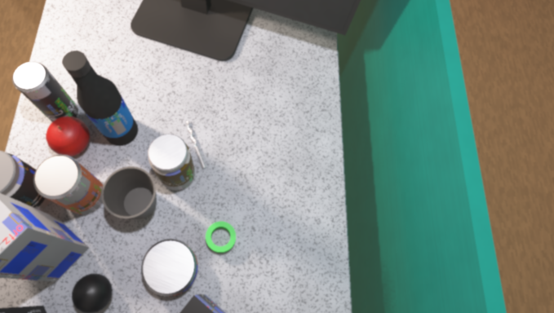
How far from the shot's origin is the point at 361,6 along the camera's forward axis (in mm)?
886

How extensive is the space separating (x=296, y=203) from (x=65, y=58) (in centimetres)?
42.2

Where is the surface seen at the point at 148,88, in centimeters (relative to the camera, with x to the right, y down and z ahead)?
(-24.6, -13.0, 73.3)

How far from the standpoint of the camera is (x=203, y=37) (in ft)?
2.53

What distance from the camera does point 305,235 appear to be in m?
0.68

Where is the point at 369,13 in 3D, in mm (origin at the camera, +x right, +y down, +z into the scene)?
(192, -301, 833)

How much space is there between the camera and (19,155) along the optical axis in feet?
2.18

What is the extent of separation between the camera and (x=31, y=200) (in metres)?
0.59

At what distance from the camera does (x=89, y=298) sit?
55.5 centimetres

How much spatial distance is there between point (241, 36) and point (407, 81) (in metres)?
0.34

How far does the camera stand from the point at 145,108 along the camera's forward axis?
0.72 metres

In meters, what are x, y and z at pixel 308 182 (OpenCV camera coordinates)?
(0.055, 0.047, 0.707)

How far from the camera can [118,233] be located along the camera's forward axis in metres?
0.64

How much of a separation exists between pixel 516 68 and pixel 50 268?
7.026ft

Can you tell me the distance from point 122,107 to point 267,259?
33.8 cm

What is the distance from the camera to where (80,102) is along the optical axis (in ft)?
1.81

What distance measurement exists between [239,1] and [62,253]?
513 mm
